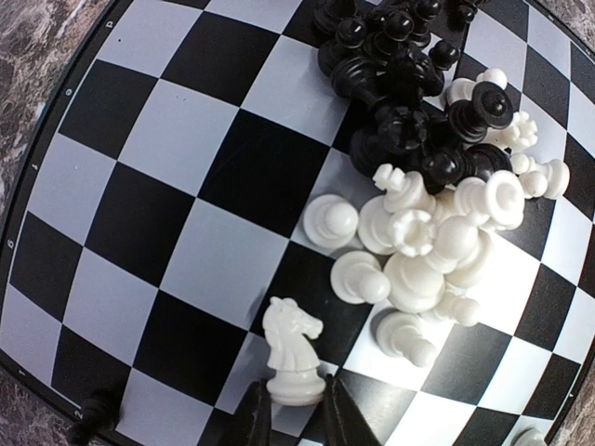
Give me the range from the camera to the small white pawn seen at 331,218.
Estimated at 8.7 centimetres.

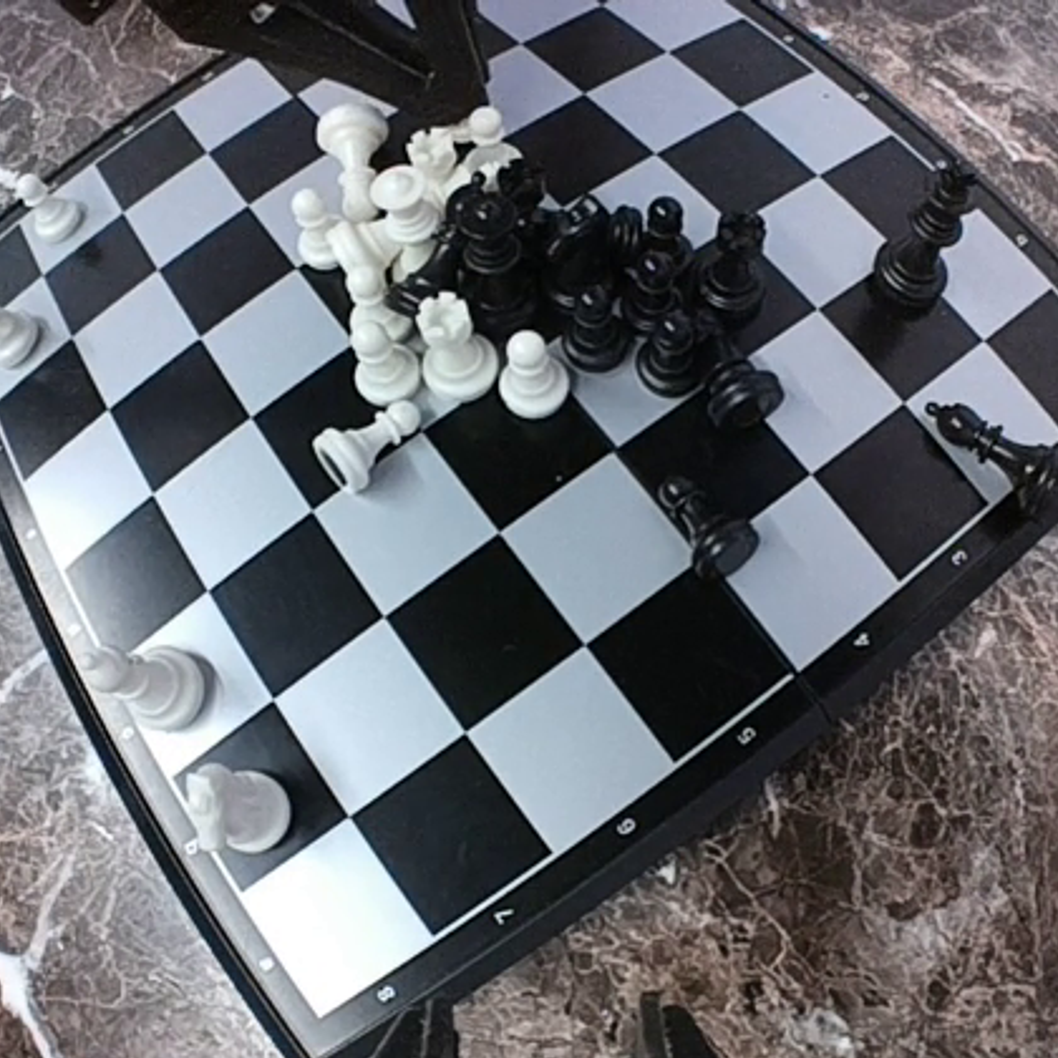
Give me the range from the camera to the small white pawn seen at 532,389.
Estimated at 19.0 centimetres.

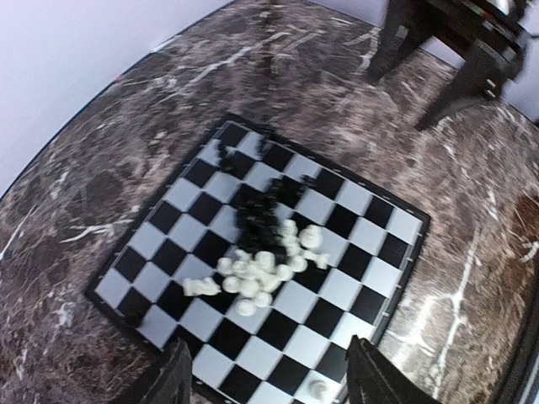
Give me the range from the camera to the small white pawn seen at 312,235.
Estimated at 27.7 centimetres.

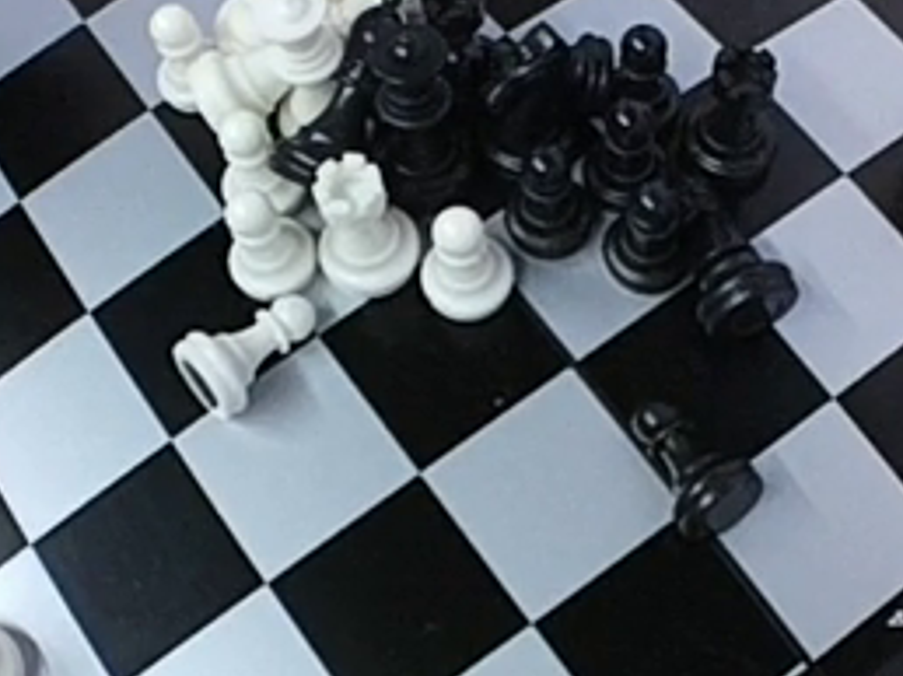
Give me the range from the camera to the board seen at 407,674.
Estimated at 19.3 centimetres.

